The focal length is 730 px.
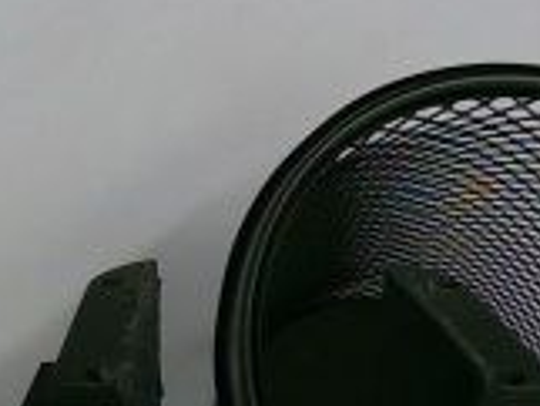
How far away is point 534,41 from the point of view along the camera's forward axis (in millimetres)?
250

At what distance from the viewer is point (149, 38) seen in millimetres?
235

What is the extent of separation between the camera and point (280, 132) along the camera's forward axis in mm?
224

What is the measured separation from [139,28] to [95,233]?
7.2 cm

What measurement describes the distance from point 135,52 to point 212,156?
4.4cm

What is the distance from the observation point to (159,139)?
0.219 m

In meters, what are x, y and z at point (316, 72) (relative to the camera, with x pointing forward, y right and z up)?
(0.236, 0.014, 0.041)

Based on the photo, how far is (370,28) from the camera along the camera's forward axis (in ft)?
0.806

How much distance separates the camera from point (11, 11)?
23.4 cm

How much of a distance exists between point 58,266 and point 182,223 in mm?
37

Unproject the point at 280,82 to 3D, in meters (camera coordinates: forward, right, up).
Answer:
(0.233, 0.003, 0.037)

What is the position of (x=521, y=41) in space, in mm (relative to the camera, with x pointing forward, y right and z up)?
(250, 81, 52)

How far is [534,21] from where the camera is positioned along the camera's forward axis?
0.254m

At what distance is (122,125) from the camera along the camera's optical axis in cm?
22.0

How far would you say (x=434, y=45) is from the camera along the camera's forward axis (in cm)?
24.5
